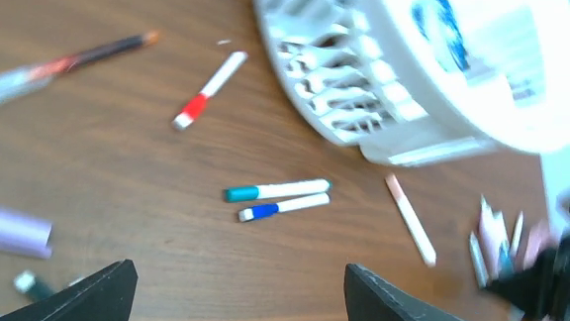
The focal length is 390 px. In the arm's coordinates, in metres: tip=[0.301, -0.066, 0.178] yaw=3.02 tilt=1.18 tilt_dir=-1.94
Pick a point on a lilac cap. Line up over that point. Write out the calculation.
Lilac cap: at (8, 230)
Going straight down, the gripper lands at: (128, 289)
Gap right in the image ~ -0.080 m
Gap up in the image ~ 0.031 m
Image right, in the arm's axes = (cos(yaw), sin(yaw)) = (cos(3.02), sin(3.02)) = (-0.993, 0.121)
Image up, in the arm's axes = (-sin(yaw), cos(yaw)) = (-0.121, -0.993)
Move = gap right * image right + gap up * image up = -0.080 * (-0.993, 0.121) + 0.031 * (-0.121, -0.993) = (0.076, -0.040) m
Goal = tip + move = (0.301, -0.066) + (0.076, -0.040) = (0.377, -0.106) m
Length of the move = sqrt(0.076**2 + (-0.040)**2) = 0.086 m
Lined up already (within 0.02 m)? 0.086 >= 0.02, so no
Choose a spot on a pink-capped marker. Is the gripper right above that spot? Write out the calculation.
Pink-capped marker: at (195, 108)
Going straight down, the gripper lands at: (128, 289)
Gap right in the image ~ 0.039 m
Gap up in the image ~ 0.154 m
Image right, in the arm's axes = (cos(yaw), sin(yaw)) = (cos(3.02), sin(3.02)) = (-0.993, 0.121)
Image up, in the arm's axes = (-sin(yaw), cos(yaw)) = (-0.121, -0.993)
Move = gap right * image right + gap up * image up = 0.039 * (-0.993, 0.121) + 0.154 * (-0.121, -0.993) = (-0.057, -0.148) m
Goal = tip + move = (0.301, -0.066) + (-0.057, -0.148) = (0.244, -0.214) m
Length of the move = sqrt((-0.057)**2 + (-0.148)**2) = 0.159 m
Lined up (within 0.02 m)? 0.159 >= 0.02, so no
